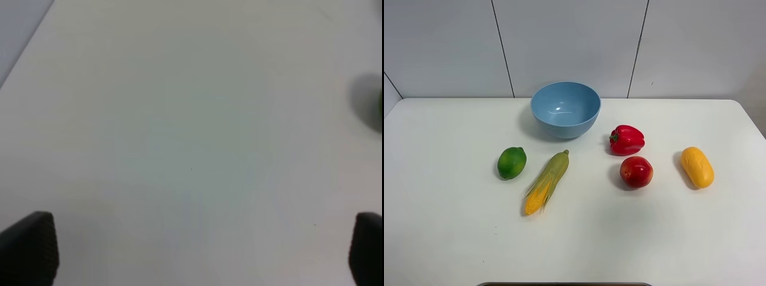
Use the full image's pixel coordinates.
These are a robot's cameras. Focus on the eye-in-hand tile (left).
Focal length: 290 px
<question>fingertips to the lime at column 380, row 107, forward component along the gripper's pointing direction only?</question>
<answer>11.5 in</answer>
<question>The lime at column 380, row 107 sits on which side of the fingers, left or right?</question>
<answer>right</answer>
